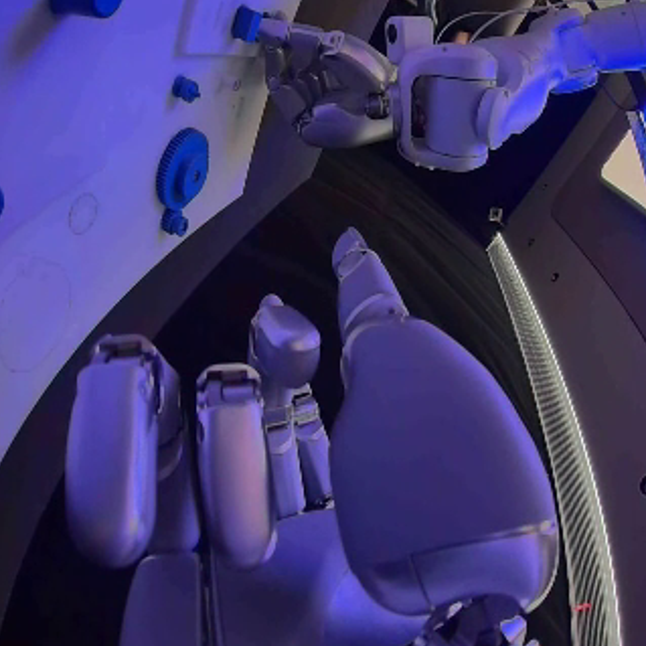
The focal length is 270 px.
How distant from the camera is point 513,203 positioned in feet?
8.011

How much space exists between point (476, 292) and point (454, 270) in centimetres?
25.7

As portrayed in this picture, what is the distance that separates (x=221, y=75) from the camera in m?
0.202

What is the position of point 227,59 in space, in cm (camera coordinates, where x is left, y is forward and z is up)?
(8.9, 19.6, 18.9)

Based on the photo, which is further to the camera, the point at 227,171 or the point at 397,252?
the point at 397,252

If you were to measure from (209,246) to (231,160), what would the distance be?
0.367 ft

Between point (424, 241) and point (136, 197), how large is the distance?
174.9 centimetres

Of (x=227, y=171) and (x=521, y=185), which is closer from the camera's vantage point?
(x=227, y=171)

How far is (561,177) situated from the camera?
1.899 meters

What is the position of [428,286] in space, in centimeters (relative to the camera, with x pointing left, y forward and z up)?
(-56.1, 138.3, 16.2)

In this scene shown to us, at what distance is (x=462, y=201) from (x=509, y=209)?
58.5 cm

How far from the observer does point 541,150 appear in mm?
2071

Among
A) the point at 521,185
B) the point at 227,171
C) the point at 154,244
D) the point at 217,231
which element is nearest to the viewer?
the point at 154,244

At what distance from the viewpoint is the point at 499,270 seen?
2.471 metres

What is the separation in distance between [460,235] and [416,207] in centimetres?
71.1

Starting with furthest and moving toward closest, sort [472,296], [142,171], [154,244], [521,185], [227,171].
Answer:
[521,185] > [472,296] > [227,171] > [154,244] > [142,171]

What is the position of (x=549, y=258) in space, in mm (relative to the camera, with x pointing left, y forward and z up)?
(-1990, 1863, 503)

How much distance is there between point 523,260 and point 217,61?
287.4cm

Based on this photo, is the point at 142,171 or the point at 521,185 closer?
the point at 142,171

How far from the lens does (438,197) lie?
2567mm

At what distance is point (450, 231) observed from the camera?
2.226 m

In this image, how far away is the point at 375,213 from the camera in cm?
146.9

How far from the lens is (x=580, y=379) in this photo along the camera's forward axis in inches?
50.87
